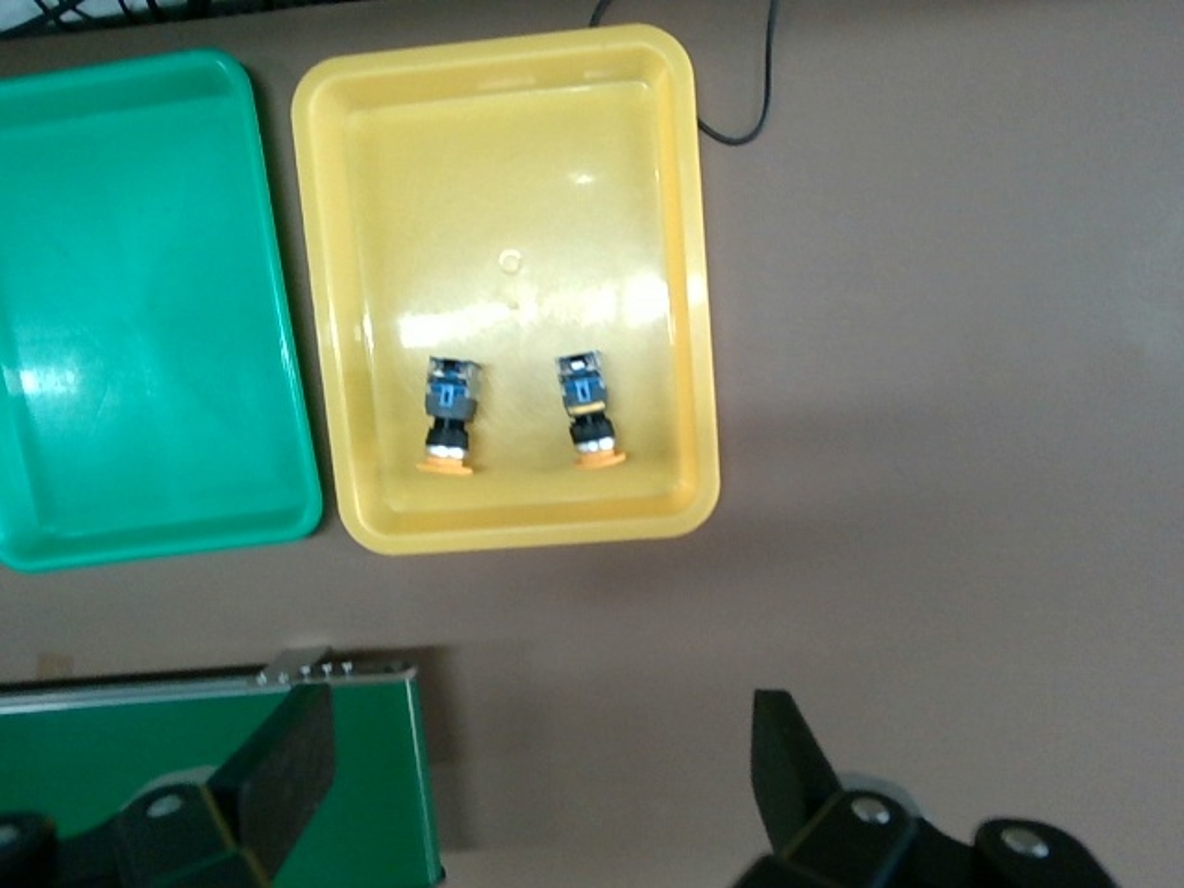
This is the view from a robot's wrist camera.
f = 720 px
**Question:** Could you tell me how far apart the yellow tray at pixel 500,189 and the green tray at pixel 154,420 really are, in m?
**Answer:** 0.307

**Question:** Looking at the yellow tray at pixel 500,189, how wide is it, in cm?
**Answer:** 26.3

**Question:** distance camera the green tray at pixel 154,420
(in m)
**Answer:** 0.526

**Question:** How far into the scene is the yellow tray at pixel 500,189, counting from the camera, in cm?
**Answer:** 49.5

